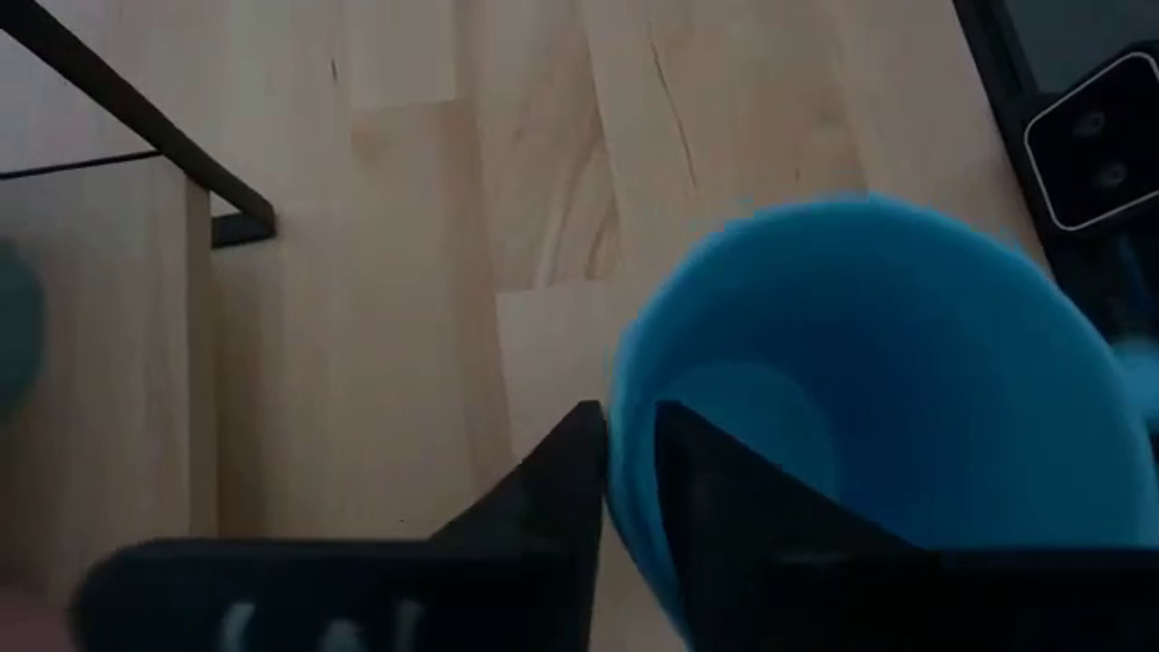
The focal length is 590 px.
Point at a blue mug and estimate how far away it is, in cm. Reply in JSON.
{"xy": [862, 335], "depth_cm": 13.5}
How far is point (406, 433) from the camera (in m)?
0.190
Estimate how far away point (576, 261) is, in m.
0.206
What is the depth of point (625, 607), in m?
0.178
